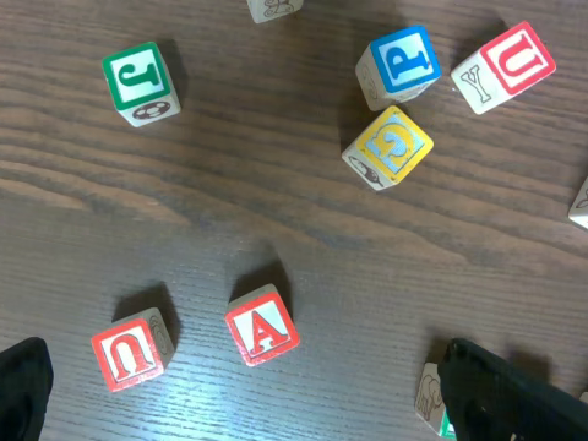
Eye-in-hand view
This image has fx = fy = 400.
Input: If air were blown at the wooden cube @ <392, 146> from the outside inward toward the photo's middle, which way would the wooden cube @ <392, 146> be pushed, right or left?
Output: left
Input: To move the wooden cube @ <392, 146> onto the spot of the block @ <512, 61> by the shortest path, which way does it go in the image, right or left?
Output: right
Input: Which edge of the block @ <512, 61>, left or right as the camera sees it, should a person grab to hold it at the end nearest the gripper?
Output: left
